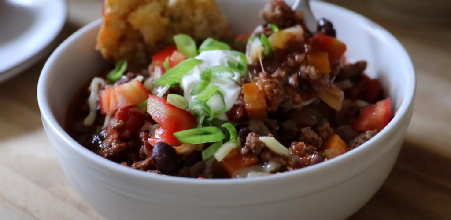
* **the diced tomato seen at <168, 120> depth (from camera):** 284 millimeters.
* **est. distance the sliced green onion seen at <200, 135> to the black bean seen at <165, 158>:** 18 millimeters.
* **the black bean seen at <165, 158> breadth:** 9 millimeters.
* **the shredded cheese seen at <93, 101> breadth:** 4 millimeters.
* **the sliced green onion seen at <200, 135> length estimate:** 20 millimeters.
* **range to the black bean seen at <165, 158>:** 268 millimeters.
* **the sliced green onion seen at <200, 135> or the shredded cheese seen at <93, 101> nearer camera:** The sliced green onion.
